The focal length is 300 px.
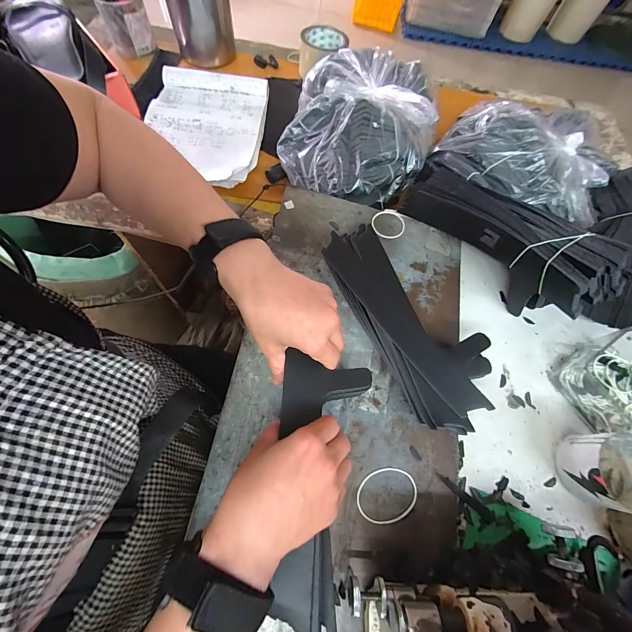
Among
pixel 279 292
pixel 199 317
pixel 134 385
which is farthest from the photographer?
pixel 199 317

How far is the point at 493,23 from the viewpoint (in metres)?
1.949

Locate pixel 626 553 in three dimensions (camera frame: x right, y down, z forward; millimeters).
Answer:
(298, 228, 285)

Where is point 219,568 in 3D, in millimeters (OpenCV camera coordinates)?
(-56, 146, 172)

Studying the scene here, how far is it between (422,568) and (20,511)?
0.305 m

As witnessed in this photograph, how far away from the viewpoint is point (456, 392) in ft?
0.971

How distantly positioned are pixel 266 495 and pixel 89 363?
134 mm

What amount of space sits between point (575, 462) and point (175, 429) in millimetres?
384

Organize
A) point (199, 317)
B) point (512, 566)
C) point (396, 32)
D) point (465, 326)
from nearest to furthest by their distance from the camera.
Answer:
point (512, 566) < point (465, 326) < point (199, 317) < point (396, 32)

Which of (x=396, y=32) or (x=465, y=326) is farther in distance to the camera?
(x=396, y=32)

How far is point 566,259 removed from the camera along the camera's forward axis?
316 mm

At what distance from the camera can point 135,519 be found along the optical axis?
22.6cm

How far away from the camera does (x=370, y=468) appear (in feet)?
0.990

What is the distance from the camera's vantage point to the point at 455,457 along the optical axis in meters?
0.313

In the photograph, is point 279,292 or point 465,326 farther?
point 465,326

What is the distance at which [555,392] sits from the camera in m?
0.349

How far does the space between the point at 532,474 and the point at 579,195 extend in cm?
42.0

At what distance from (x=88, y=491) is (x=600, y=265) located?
0.446 metres

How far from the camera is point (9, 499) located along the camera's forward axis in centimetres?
12.0

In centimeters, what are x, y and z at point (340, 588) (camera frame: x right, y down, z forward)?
(2.2, 24.3, 26.5)

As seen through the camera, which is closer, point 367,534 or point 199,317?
point 367,534

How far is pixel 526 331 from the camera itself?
1.233 feet

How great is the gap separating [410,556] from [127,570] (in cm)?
23.8
